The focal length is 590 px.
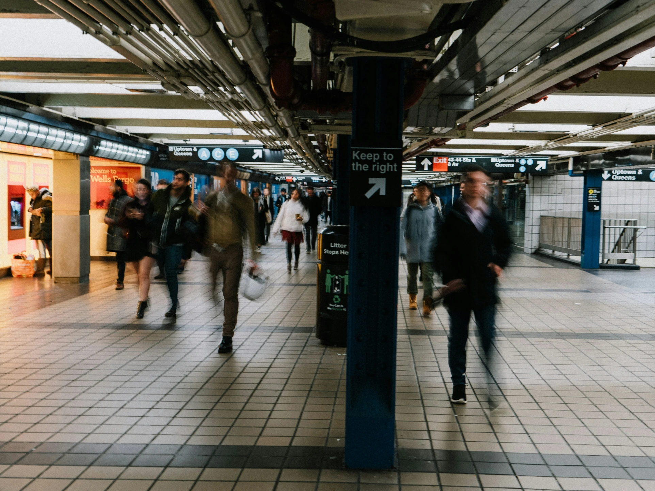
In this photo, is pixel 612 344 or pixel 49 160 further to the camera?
pixel 49 160

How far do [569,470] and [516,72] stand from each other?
302 cm

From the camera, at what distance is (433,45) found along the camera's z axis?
12.9 feet

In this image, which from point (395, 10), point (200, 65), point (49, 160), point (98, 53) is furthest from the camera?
point (49, 160)

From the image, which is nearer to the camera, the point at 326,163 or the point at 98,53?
the point at 98,53

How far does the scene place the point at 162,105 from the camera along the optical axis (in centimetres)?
868

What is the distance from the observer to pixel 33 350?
6.16 meters

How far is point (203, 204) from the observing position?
627 centimetres

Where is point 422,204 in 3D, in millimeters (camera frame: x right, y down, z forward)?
(1355, -587, 8400)

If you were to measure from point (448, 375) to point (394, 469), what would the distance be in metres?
2.02

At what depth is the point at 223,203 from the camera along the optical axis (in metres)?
6.09

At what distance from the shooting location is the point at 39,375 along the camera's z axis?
17.4 ft

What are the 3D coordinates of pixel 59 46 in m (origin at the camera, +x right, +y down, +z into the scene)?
(-2.51, -1.87, 5.75)

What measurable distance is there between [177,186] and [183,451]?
436 centimetres

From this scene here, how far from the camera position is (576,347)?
6450 millimetres

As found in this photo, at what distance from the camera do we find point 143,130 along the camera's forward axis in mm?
12500

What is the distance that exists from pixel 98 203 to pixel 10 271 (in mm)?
3692

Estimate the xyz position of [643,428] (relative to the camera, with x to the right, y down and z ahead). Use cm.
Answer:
(224, 130, 407)

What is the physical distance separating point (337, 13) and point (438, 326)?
5243 mm

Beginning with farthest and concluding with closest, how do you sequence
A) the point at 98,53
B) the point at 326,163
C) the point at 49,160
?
the point at 326,163 → the point at 49,160 → the point at 98,53

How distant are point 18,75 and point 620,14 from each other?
5.44m

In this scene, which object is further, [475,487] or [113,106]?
[113,106]

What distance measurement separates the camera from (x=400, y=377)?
533 cm
